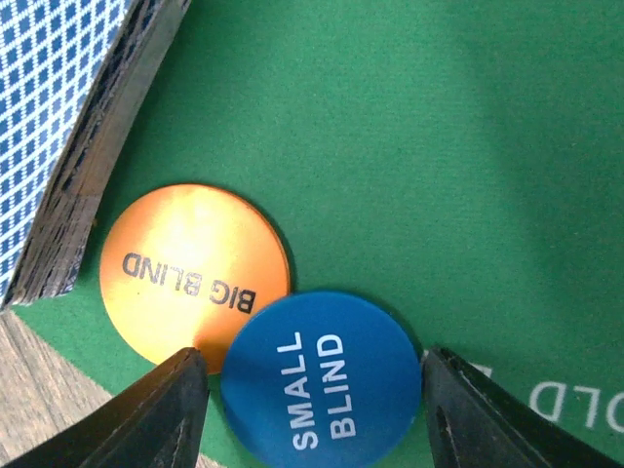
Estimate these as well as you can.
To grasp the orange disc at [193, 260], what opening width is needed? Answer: 0.040 m
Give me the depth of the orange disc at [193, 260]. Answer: 0.094 m
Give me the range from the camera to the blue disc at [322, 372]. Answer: 0.090 m
